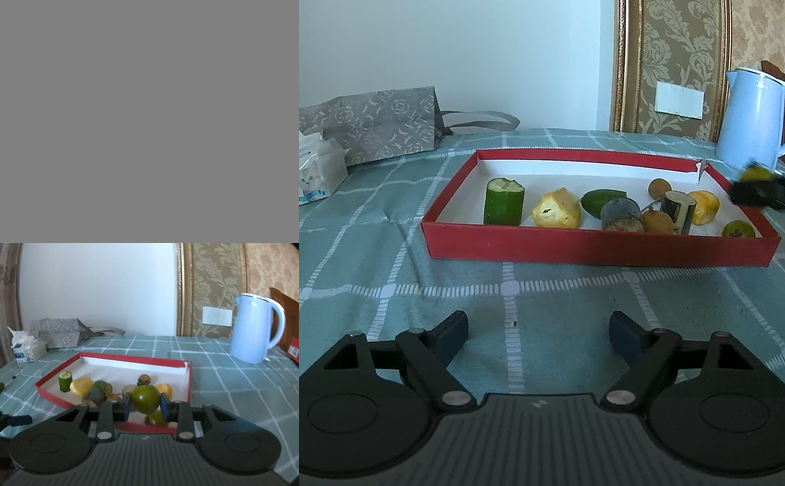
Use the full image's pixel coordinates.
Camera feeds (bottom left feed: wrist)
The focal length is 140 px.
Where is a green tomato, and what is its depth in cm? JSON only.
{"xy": [145, 399], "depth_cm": 12.5}
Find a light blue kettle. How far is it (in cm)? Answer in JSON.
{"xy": [252, 329], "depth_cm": 35.5}
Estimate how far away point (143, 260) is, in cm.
61.6
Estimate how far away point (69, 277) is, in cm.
67.4
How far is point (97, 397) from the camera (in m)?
0.22
